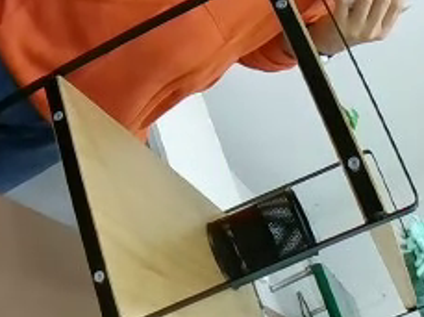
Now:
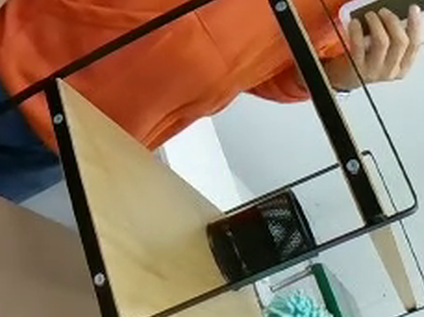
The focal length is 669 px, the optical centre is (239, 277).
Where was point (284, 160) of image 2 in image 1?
[283, 153]
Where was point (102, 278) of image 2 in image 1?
[102, 276]
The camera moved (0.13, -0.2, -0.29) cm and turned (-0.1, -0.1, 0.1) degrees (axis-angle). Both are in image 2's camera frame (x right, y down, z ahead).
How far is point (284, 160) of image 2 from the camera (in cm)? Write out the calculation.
Match in image 1: (283, 153)
Lens distortion: small
Corrected for the turn = (283, 153) rotated by (0.1, 0.1, -0.1) degrees = (284, 152)
Parallax in y = 152 - 160 = -8 px, too small to triangulate
Estimated depth ~ 285.6 cm
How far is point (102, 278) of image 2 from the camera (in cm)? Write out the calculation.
Match in image 1: (102, 276)
Lens distortion: small
Corrected for the turn = (102, 276) rotated by (0.1, 0.1, -0.1) degrees = (103, 275)
Parallax in y = 275 - 278 = -3 px, too small to triangulate
Estimated depth ~ 42.0 cm
